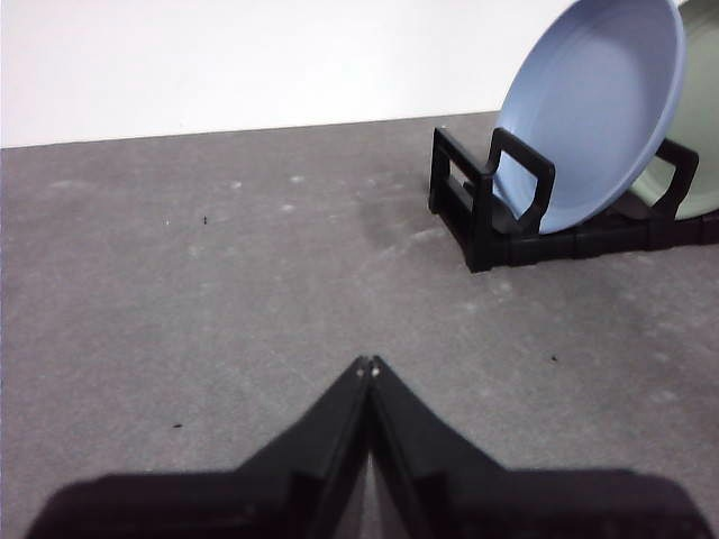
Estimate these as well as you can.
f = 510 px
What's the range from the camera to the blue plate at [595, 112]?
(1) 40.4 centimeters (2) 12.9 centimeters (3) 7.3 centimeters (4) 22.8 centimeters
1
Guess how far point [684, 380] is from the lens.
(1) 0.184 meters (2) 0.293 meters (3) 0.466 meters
2
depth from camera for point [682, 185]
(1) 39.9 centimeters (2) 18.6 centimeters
1
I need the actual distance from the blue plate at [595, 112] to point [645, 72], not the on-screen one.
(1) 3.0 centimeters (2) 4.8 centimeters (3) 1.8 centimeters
2
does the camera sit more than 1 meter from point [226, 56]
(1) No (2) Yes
1
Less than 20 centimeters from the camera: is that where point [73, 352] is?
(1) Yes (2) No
2
